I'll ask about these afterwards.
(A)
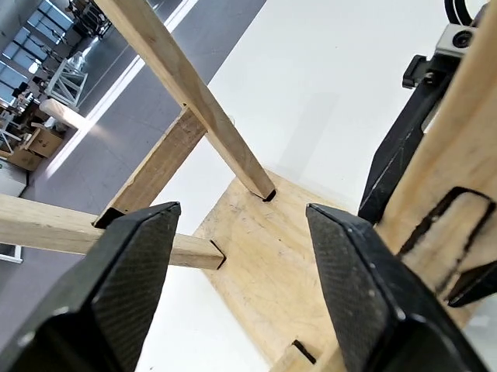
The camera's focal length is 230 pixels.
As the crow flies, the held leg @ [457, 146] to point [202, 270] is 27 cm.
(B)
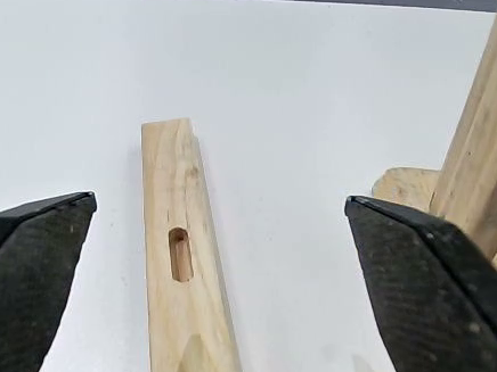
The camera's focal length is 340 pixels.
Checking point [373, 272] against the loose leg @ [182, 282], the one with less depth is point [373, 272].
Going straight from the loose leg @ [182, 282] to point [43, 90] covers 23 cm.
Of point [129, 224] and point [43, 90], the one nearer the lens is point [129, 224].
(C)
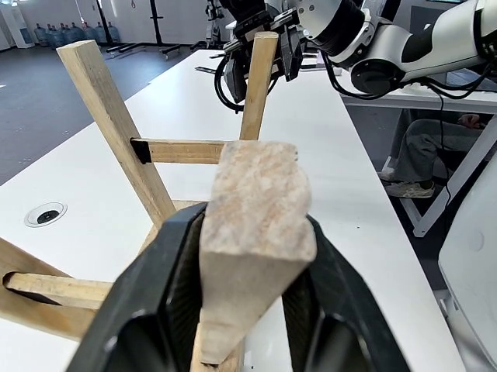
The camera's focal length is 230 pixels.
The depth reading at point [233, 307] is 8 cm.
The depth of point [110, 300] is 6 cm.
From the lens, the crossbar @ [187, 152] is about 20 cm away.
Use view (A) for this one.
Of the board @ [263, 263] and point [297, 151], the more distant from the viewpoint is point [297, 151].
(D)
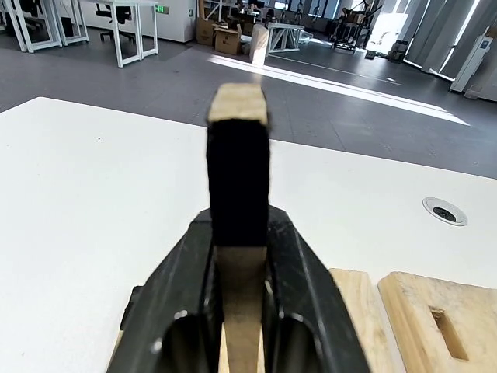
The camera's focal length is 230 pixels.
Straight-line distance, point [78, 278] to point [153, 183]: 14 cm.
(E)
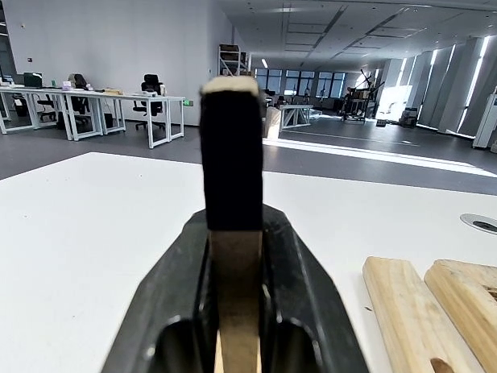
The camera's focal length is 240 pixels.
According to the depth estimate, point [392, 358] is 13 cm from the camera.
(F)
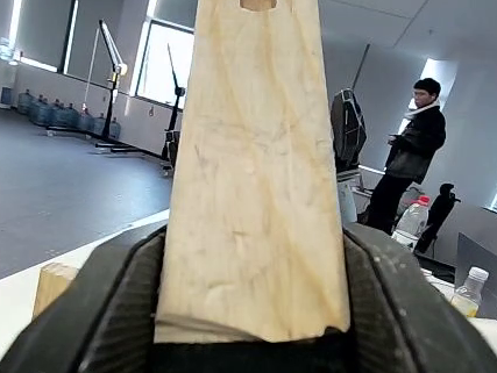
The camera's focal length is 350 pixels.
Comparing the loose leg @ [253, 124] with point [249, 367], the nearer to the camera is point [249, 367].
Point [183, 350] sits 7 cm from the camera.
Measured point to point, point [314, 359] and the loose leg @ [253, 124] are 5 cm apart.
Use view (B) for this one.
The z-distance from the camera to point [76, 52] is 32 cm.
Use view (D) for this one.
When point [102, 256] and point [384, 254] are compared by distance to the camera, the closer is point [102, 256].
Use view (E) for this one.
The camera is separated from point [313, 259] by 7 cm.
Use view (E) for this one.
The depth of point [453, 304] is 17 cm.
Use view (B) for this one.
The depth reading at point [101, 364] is 16 cm.
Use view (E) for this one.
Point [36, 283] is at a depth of 17 cm.
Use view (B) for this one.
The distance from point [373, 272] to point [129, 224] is 16 cm.
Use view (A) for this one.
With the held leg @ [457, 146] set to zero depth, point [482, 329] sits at 9 cm.
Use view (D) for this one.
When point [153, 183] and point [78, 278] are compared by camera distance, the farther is point [153, 183].
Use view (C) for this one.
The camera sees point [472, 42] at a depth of 26 cm.
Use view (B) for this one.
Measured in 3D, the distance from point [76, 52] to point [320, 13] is 26 cm.
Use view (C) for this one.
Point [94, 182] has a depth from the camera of 44 cm.
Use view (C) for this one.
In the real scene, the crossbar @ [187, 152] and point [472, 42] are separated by 33 cm, point to point.
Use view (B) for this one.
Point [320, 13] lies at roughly 39 cm from the camera.
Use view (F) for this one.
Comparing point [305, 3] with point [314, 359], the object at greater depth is point [305, 3].
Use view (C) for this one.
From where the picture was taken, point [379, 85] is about 34 cm away.
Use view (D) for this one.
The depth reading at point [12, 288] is 18 cm.
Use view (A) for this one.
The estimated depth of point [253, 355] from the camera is 22 cm.
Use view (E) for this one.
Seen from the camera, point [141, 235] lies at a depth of 23 cm.
